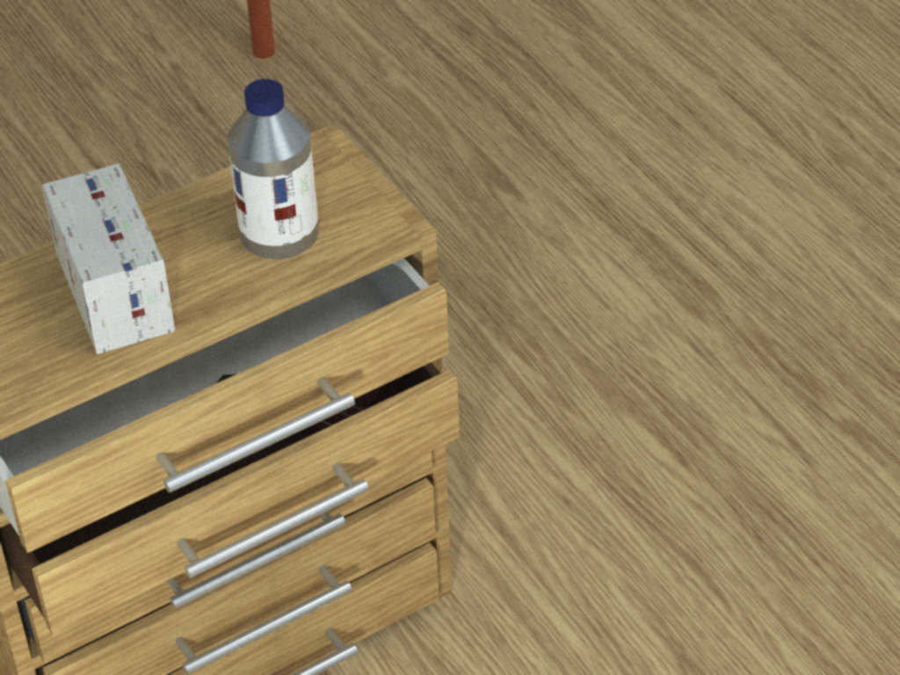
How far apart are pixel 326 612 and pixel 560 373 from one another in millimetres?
443

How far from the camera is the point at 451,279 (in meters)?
2.457

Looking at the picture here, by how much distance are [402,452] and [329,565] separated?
17.9 centimetres

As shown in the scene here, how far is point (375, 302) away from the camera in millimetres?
1885

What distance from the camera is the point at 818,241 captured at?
2483 millimetres

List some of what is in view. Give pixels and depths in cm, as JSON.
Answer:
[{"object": "bottle", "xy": [272, 175], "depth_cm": 173.2}]

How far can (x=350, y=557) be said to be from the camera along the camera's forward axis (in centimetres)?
200.5

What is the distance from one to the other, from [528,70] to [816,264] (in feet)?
1.529

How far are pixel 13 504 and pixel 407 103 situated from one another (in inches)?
43.84

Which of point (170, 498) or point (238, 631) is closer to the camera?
point (170, 498)

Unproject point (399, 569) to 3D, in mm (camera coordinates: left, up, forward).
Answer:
(47, -214, 2059)

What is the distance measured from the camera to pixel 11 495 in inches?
65.40

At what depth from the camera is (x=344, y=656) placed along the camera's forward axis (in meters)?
2.032

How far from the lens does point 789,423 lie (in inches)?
90.27

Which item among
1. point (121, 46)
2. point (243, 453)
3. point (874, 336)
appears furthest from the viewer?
point (121, 46)

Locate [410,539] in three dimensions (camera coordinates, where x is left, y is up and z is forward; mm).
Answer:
(36, -184, 2039)

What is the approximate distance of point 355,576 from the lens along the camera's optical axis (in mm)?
2027

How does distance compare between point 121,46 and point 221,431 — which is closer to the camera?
point 221,431
